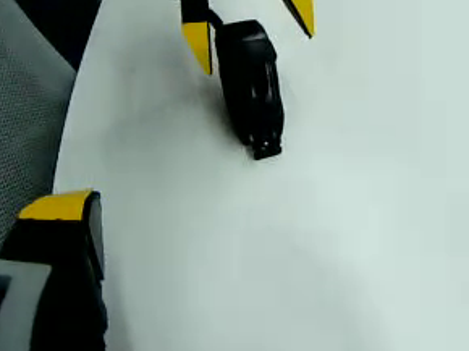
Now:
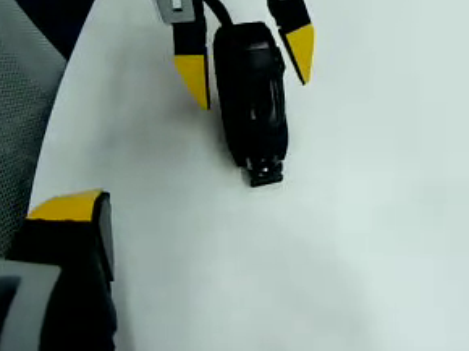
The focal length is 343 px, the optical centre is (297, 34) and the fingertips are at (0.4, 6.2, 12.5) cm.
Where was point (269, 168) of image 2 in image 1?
[269, 141]
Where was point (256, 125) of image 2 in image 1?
[256, 102]
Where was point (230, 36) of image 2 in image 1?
[224, 33]
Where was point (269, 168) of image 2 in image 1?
[269, 141]
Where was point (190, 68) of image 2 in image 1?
[196, 37]
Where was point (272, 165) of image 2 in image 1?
[272, 139]
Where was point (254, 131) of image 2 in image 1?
[255, 109]
